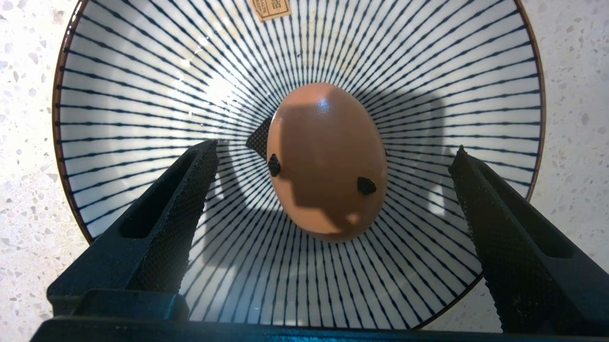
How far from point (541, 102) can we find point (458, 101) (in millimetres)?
28

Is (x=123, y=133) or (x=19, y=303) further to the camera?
(x=19, y=303)

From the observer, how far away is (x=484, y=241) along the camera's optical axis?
0.096 meters

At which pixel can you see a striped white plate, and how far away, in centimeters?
(119, 71), 11.4 centimeters

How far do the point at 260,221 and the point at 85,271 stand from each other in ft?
0.262

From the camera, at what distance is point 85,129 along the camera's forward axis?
111mm

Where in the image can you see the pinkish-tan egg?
(326, 162)

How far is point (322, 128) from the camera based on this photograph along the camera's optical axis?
98mm

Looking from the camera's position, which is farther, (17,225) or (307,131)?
(17,225)

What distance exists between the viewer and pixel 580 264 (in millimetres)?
73

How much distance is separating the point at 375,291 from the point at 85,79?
14.5cm

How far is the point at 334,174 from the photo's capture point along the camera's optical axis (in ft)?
0.321

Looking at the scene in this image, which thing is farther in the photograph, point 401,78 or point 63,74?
point 401,78

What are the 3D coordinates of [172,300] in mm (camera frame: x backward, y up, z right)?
(-60, -25, -26)

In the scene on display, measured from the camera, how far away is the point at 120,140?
121mm

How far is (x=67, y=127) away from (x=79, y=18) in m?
0.037

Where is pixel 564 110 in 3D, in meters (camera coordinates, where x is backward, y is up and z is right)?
(-0.150, 0.031, 0.128)

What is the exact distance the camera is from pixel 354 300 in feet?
0.460

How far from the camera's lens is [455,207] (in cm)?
13.4
